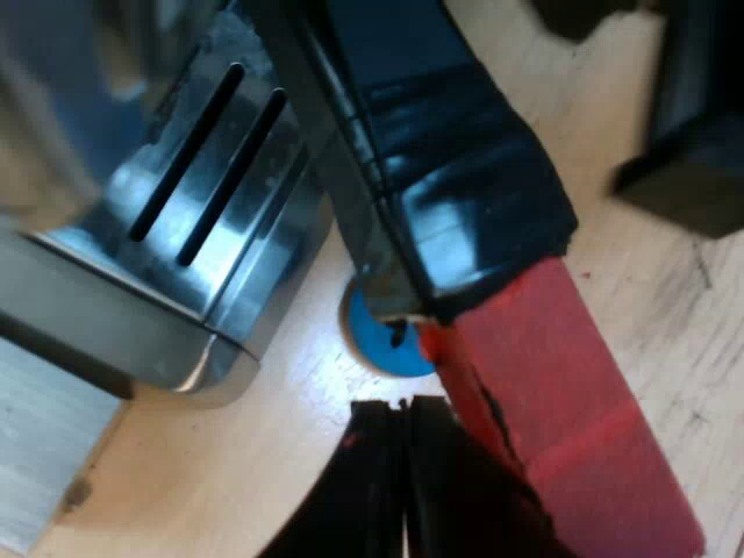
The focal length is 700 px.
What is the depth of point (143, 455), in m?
0.258
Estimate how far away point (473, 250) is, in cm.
9.5
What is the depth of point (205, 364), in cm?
21.6
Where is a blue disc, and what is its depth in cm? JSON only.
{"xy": [403, 360], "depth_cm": 27.5}
